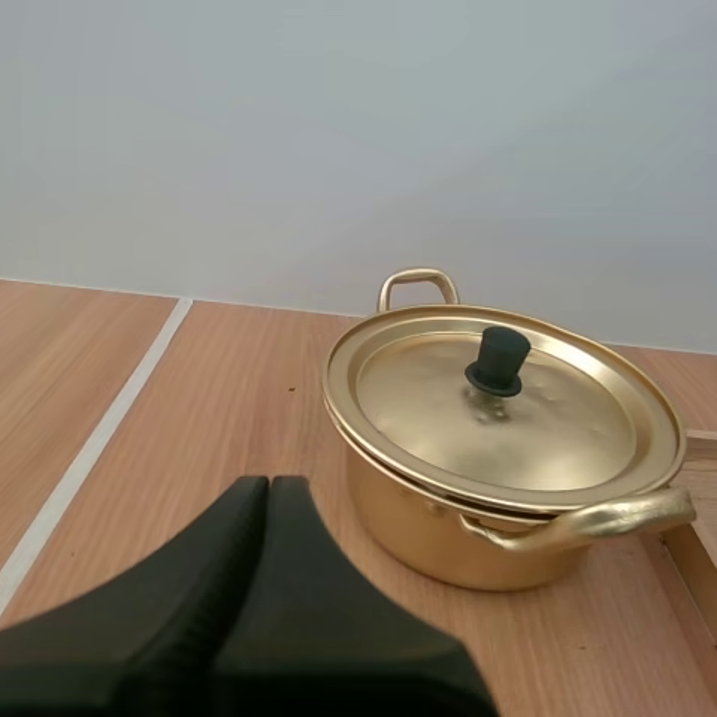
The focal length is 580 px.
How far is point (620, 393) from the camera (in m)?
0.292
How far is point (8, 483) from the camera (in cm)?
29.9
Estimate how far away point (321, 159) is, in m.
0.427
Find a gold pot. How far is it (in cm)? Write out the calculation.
Position in the image: (501, 462)
Opposite edges: (324, 373), (664, 528)
Span in pixels = √((664 − 324)² + (528 − 373)²) = 374 px
True span ≈ 15.6 cm
Depth = focal length × true span / span in pixels = 580 × 15.6 / 374 = 24.2 cm
